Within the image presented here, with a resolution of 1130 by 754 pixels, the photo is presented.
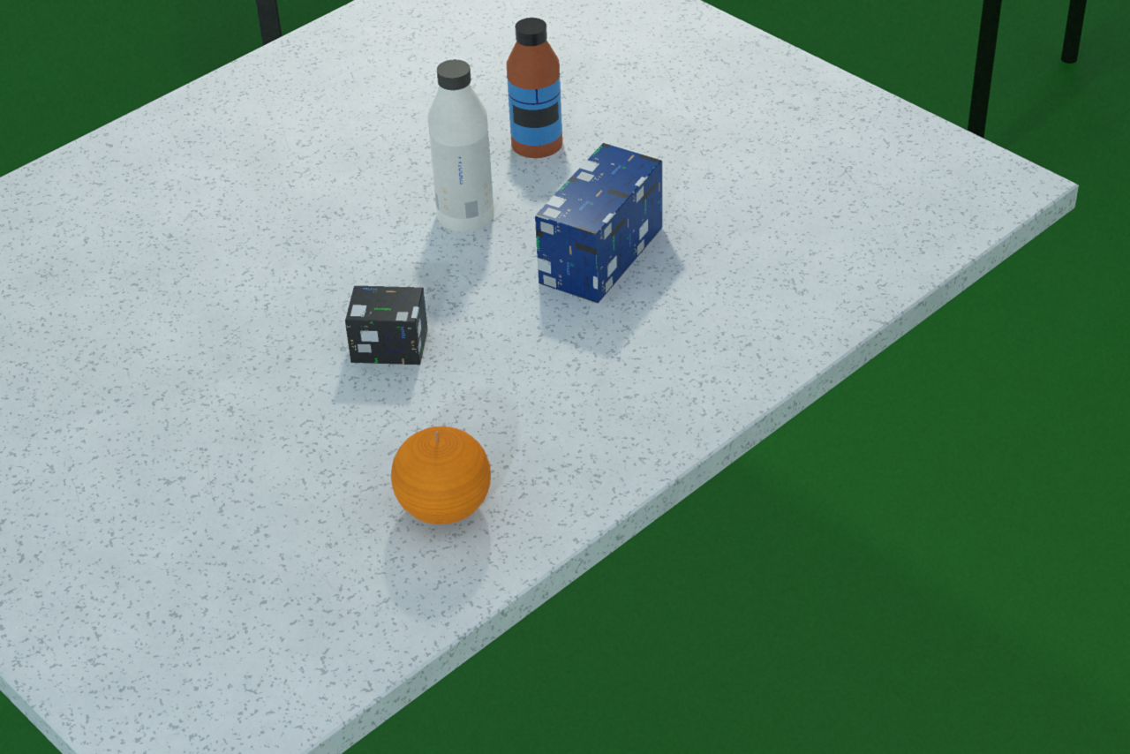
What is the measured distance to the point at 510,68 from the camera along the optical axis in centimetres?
186.4

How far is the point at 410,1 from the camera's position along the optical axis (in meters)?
2.14

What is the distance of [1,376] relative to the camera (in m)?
1.71

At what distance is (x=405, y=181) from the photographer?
6.224 feet

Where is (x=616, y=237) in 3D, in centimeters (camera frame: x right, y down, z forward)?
(4.6, -12.3, 174.0)

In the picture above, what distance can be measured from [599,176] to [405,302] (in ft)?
0.71

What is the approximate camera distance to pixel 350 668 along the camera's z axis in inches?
57.04

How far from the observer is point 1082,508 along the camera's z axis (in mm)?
2650

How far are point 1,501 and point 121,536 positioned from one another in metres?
0.11

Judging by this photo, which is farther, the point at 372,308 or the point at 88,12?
the point at 88,12

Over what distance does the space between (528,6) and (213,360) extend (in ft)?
2.05

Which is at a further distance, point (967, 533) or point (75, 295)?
point (967, 533)

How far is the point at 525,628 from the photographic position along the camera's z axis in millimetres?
2527

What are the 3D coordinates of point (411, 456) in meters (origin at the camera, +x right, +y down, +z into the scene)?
(-0.118, 0.061, 1.517)

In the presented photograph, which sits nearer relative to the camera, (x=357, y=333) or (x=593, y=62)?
(x=357, y=333)

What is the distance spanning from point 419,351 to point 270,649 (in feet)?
1.09

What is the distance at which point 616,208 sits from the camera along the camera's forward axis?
172.5 centimetres

